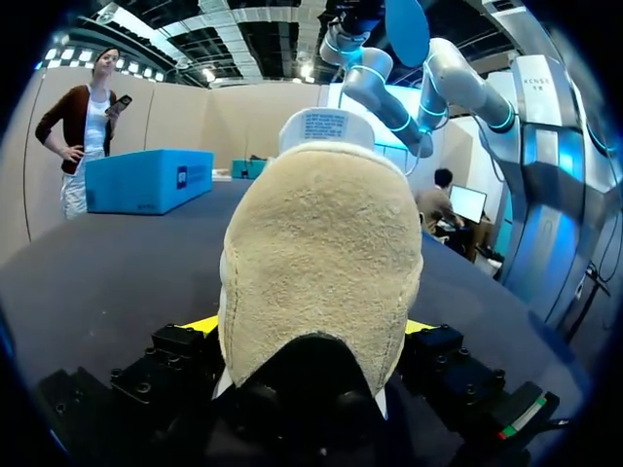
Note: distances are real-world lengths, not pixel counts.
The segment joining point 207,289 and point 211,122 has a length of 2.779 m.
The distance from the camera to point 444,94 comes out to 0.328 m.
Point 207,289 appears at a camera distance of 0.175 m.
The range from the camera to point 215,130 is 2.190 m.
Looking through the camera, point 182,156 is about 0.404 m away.
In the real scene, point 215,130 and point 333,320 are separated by 2.834 m, point to point.
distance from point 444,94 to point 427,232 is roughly 1.716 m
